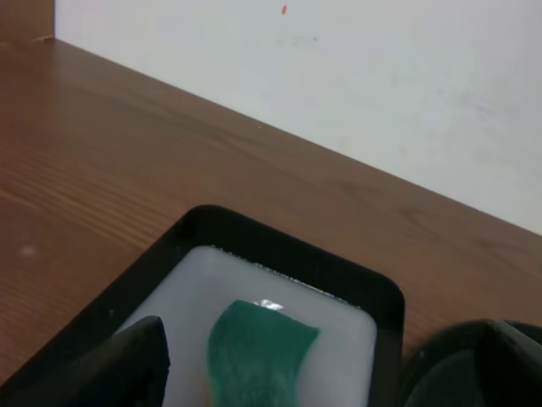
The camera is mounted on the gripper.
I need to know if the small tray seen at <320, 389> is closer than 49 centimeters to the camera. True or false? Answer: true
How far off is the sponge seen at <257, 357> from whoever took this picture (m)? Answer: 0.251 meters
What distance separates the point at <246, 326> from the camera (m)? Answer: 0.267 meters
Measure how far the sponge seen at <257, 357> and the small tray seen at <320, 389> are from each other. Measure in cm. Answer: 5.6 centimeters
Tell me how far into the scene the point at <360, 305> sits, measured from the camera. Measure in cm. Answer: 34.0 centimeters
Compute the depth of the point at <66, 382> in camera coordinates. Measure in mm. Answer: 69 millimeters
